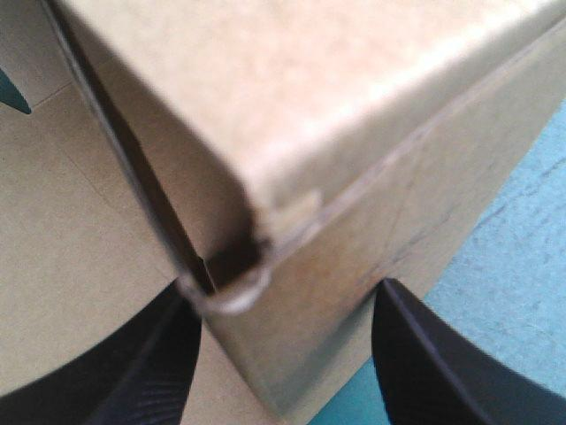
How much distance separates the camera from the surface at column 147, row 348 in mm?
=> Somewhere near 81 mm.
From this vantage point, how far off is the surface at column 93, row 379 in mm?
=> Depth: 71 mm.
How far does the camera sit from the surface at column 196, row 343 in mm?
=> It's about 115 mm away.
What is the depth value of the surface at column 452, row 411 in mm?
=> The depth is 70 mm.
